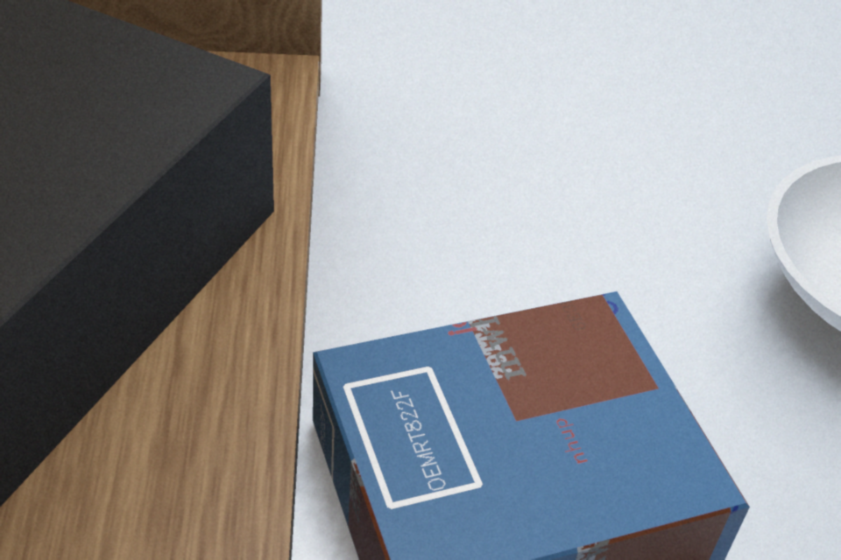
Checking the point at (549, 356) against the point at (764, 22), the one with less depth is the point at (549, 356).
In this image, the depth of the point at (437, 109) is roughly 40.6 cm.
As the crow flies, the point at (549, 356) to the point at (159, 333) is 10.0 cm.
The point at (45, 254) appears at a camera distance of 25.1 cm.
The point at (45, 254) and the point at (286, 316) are 7.6 cm apart.
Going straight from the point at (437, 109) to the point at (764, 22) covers 14.8 cm.
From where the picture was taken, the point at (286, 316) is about 31.0 cm away.
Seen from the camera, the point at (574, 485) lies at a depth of 26.3 cm.
